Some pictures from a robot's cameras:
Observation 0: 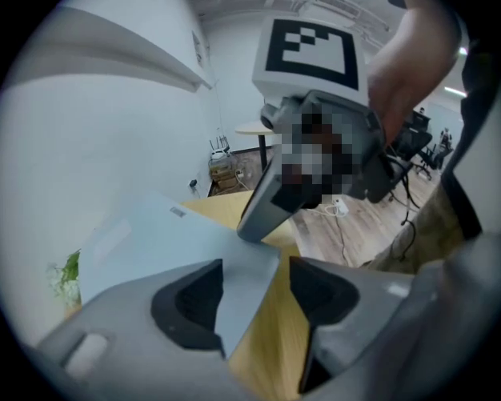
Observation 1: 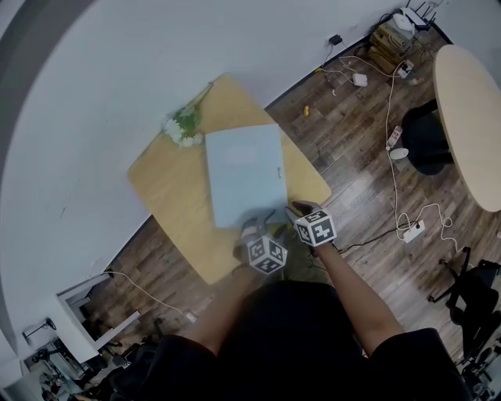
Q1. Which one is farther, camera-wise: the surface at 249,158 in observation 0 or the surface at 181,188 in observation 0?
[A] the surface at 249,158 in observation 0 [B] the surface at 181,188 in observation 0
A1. A

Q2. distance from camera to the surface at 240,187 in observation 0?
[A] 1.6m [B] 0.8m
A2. A

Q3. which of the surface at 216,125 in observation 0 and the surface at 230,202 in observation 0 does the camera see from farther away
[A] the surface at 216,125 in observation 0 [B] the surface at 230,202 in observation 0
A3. A

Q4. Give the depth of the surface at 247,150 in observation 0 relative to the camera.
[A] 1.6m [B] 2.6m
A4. B

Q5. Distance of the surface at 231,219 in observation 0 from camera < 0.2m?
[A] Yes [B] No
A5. B

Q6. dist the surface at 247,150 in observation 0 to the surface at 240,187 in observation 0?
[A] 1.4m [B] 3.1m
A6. A

